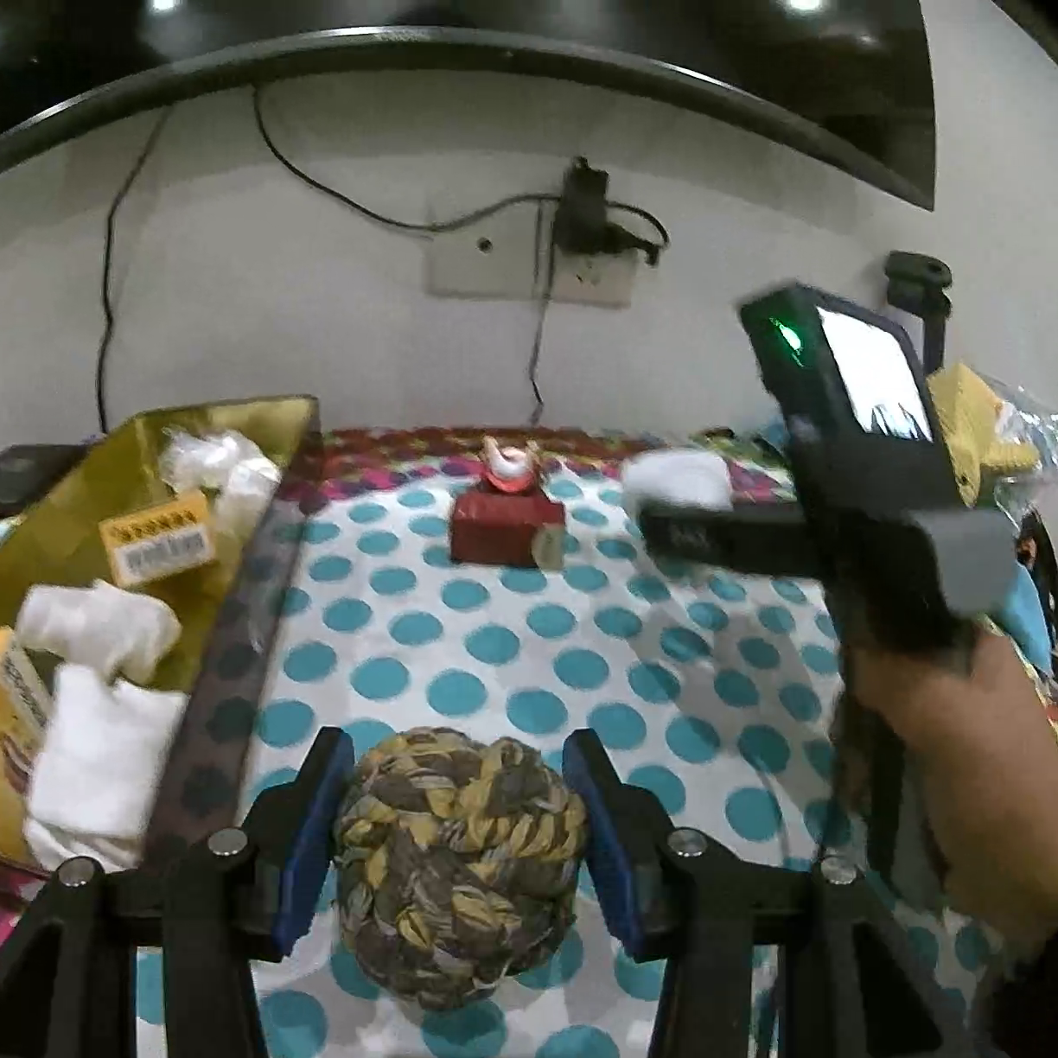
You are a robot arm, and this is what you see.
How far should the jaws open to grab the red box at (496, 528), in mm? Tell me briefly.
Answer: The red box at (496, 528) measures 38 millimetres across.
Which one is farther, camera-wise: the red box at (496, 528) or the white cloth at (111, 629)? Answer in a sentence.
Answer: Comparing the red box at (496, 528) with the white cloth at (111, 629), the object at greater depth is the red box.
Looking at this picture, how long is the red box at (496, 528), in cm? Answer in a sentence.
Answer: The object referred to as the red box at (496, 528) is roughly 5.9 centimetres long.
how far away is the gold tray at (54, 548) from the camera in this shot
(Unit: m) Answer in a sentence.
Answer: Along the camera's viewing axis, the gold tray at (54, 548) is 0.252 metres out.
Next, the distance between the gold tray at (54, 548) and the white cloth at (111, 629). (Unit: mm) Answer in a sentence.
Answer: The straight-line distance between the gold tray at (54, 548) and the white cloth at (111, 629) is 136 millimetres.
